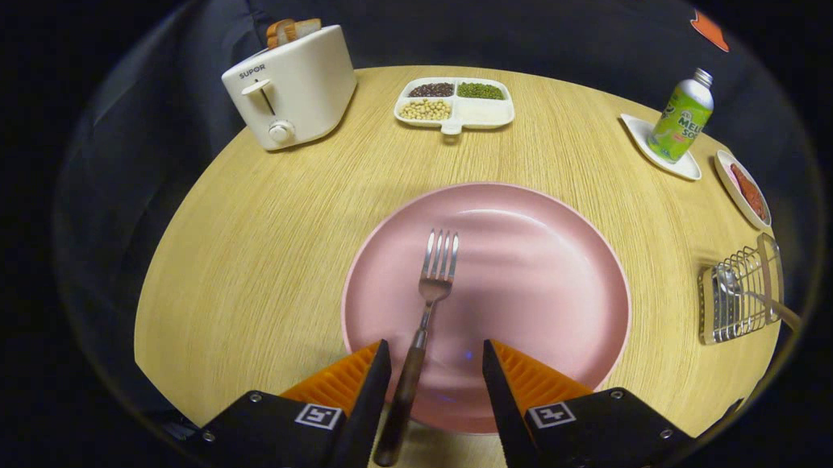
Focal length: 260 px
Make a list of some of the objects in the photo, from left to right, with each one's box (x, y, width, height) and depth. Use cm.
- white toaster: [222, 25, 134, 126], 22.3 cm
- pink plate: [342, 183, 289, 250], 19.8 cm
- fork with brown handle: [374, 230, 85, 237], 20.0 cm
- white divided tray: [394, 77, 120, 58], 30.4 cm

